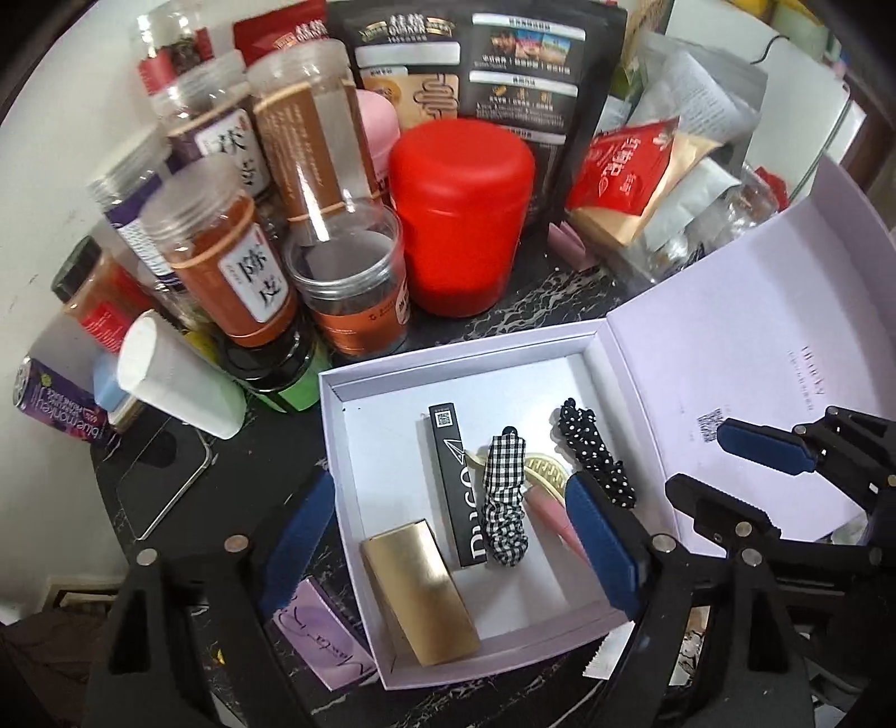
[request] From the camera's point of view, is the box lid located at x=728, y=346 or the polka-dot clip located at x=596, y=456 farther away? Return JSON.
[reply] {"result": "polka-dot clip"}
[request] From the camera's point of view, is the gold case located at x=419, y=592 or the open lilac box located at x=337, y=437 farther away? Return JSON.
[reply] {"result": "open lilac box"}
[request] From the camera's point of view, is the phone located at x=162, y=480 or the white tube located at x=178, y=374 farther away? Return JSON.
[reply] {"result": "phone"}
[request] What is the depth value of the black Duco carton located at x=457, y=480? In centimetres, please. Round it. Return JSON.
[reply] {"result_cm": 23}
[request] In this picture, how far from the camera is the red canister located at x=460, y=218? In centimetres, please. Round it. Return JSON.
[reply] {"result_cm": 20}
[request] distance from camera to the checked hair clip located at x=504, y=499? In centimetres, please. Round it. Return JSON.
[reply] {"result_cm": 21}
